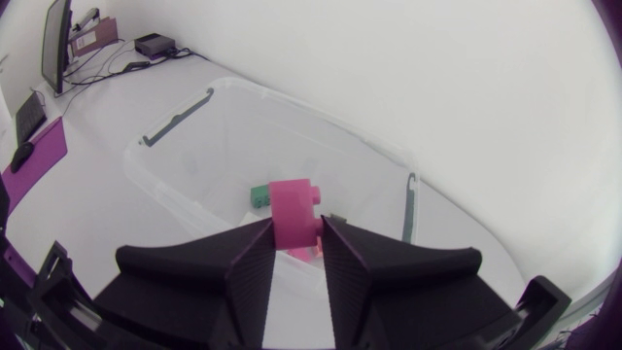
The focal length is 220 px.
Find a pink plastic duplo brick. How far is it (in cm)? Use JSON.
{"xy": [294, 206], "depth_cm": 9.5}
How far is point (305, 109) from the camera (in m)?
0.267
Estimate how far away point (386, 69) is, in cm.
40.8
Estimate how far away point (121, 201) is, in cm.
29.1
